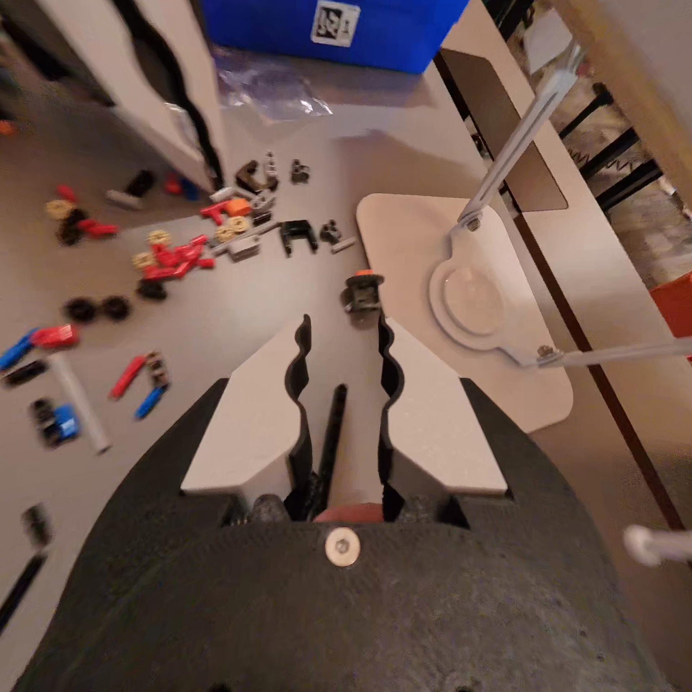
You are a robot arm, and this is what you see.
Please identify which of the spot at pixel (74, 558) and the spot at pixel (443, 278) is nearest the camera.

The spot at pixel (74, 558)

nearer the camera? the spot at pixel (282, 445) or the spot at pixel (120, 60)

The spot at pixel (282, 445)

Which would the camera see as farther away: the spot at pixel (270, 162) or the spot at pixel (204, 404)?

The spot at pixel (270, 162)

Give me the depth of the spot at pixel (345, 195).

9.9 inches

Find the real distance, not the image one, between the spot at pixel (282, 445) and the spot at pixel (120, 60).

7.7 inches

